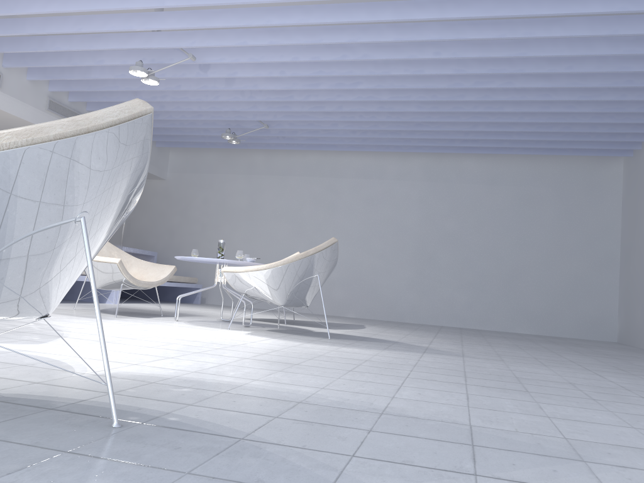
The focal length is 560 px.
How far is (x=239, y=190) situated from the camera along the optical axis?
9.08 meters

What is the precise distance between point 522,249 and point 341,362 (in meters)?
5.90

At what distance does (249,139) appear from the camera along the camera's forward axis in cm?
826

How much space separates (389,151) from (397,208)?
89cm

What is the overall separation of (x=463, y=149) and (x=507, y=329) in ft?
8.60

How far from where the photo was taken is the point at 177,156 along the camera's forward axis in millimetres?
9420

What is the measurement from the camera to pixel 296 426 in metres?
1.39

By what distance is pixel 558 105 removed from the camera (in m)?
5.93

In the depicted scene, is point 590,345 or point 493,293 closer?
point 590,345

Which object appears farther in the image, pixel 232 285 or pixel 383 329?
pixel 383 329

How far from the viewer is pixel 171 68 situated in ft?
19.3

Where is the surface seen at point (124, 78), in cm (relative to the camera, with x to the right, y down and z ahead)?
(-214, -176, 604)

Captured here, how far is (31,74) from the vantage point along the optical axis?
6.31 meters

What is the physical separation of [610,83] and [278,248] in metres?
5.21

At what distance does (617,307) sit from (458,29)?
4982mm

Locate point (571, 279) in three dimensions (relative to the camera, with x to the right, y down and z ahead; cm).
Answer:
(347, 53, 776)

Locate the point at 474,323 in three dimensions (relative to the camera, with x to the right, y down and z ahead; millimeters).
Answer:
(2187, 1177, 7998)

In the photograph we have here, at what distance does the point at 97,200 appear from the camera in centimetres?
133

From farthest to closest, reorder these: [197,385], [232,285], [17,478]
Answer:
[232,285], [197,385], [17,478]

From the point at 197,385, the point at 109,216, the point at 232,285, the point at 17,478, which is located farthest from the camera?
the point at 232,285

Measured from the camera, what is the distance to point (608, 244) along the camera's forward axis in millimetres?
7693

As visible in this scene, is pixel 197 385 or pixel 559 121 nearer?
pixel 197 385

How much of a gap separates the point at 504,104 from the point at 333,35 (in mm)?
2316
